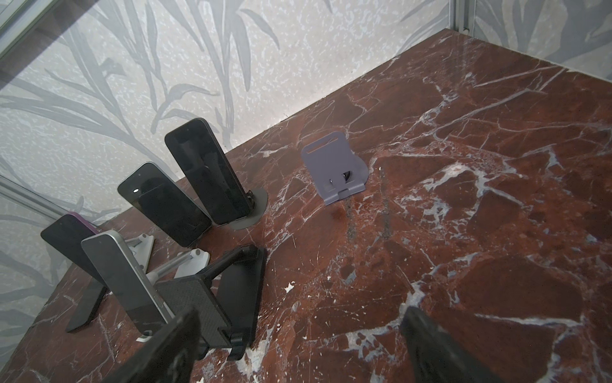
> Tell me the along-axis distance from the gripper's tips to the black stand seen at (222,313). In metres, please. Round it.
Roughly 0.08 m ahead of the tips.
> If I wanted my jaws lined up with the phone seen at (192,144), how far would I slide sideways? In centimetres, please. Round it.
14 cm to the left, more or less.
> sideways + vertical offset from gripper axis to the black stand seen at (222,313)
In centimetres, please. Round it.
You'd move 7 cm to the left and 11 cm down.
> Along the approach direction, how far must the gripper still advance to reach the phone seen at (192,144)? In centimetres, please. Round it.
23 cm.
